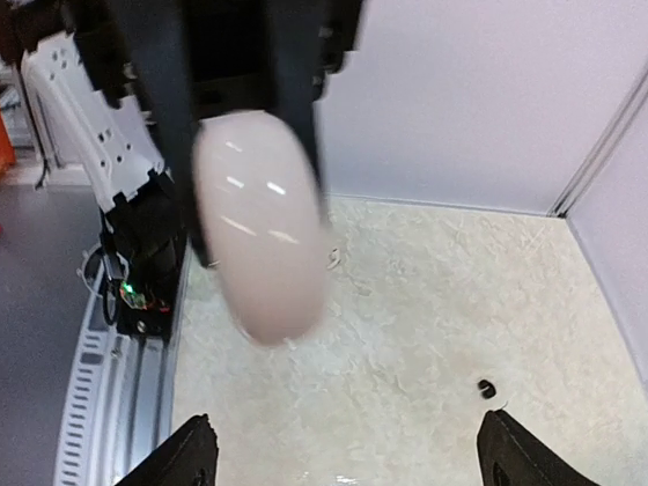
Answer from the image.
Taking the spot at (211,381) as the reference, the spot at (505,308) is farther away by 13.1cm.
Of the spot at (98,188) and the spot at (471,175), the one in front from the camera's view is the spot at (98,188).
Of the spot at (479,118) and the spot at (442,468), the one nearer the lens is the spot at (442,468).
